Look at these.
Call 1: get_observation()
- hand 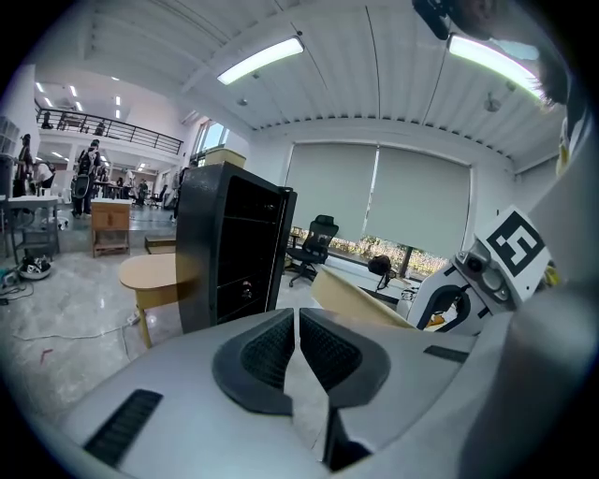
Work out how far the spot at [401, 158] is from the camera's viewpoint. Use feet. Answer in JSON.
{"value_ft": 5.5}
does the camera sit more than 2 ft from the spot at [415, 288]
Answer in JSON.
{"value": true}
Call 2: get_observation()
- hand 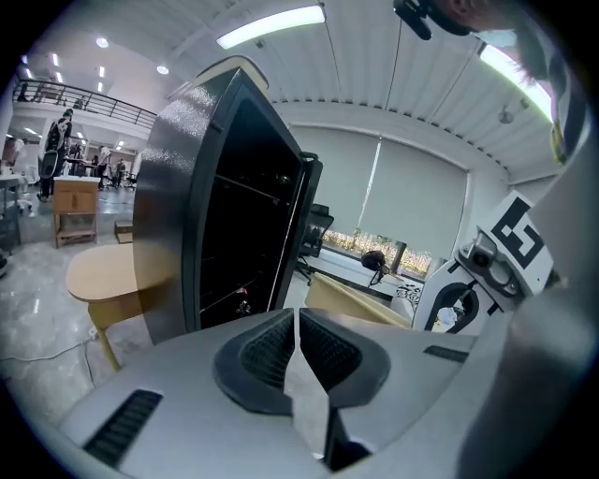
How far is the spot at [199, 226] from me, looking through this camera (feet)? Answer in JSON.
{"value_ft": 0.5}
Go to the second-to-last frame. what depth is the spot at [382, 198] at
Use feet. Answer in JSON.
{"value_ft": 6.0}
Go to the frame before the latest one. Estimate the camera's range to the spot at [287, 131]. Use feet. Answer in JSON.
{"value_ft": 7.2}
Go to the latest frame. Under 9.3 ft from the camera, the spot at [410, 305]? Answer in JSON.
{"value": true}
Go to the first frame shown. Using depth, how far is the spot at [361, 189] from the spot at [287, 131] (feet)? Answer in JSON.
{"value_ft": 5.6}
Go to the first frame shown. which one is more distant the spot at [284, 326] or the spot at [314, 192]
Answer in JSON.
{"value": "spot at [314, 192]"}
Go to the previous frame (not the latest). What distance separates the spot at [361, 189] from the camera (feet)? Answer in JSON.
{"value_ft": 6.3}
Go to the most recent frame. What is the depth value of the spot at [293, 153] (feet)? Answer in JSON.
{"value_ft": 1.0}
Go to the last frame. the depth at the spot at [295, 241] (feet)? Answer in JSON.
{"value_ft": 1.4}
